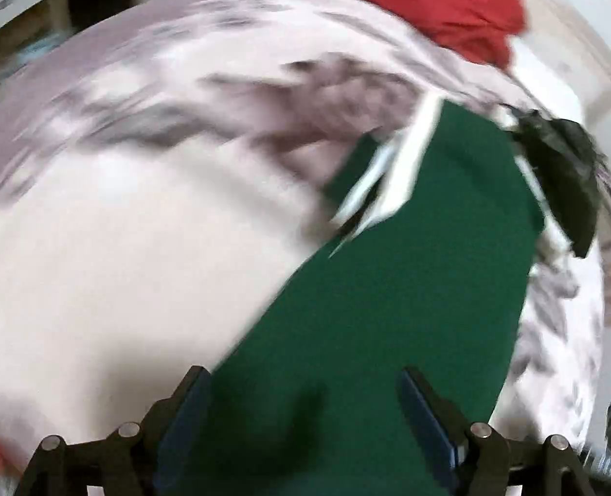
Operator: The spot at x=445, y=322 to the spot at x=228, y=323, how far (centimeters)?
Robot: Somewhere around 18.4 centimeters.
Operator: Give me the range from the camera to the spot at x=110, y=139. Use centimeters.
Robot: It's about 26.3 centimeters away.
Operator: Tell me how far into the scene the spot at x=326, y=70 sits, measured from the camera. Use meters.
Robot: Around 0.405 meters.
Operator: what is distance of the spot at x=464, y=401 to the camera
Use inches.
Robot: Somewhere near 8.3 inches.
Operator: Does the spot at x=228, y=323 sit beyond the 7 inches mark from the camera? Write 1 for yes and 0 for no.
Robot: 1
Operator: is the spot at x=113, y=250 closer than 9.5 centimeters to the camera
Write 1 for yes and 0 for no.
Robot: 0
